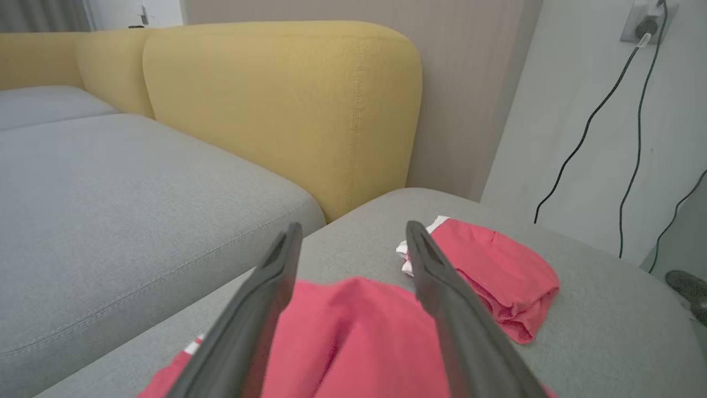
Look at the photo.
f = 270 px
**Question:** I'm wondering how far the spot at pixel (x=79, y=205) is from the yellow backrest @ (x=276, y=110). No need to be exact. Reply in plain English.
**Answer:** Straight-line distance, the yellow backrest @ (x=276, y=110) to the spot at pixel (x=79, y=205): 43 cm.

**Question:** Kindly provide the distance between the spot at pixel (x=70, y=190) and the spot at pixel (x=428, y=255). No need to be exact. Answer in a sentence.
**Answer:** The Euclidean distance from the spot at pixel (x=70, y=190) to the spot at pixel (x=428, y=255) measures 75 cm.

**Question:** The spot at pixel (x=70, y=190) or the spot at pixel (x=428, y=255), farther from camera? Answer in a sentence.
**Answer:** Of the spot at pixel (x=70, y=190) and the spot at pixel (x=428, y=255), the one with the larger depth is the spot at pixel (x=70, y=190).

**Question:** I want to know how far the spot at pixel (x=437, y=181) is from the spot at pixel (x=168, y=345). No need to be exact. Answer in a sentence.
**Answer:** As the crow flies, the spot at pixel (x=437, y=181) to the spot at pixel (x=168, y=345) is 73 cm.

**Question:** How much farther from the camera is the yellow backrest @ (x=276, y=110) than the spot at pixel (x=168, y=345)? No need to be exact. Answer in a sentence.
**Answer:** The yellow backrest @ (x=276, y=110) is farther from the camera than the spot at pixel (x=168, y=345) by 38 cm.

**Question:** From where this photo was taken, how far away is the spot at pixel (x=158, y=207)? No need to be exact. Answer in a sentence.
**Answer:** Along the camera's viewing axis, the spot at pixel (x=158, y=207) is 49 cm out.

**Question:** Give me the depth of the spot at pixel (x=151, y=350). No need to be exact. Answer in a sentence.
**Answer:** From the lens, the spot at pixel (x=151, y=350) is about 26 cm away.

